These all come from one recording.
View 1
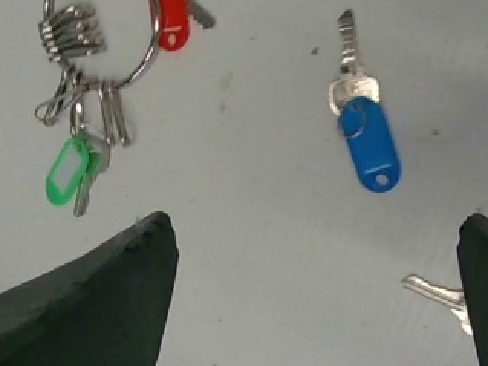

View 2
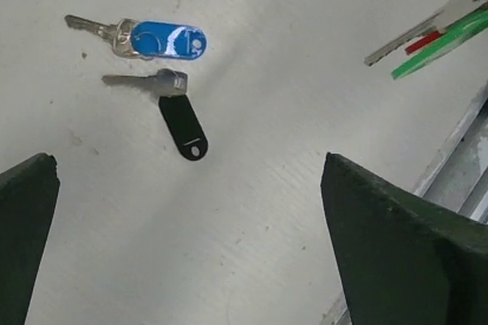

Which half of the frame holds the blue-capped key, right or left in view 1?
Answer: Right.
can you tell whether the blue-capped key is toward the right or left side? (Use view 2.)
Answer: Left.
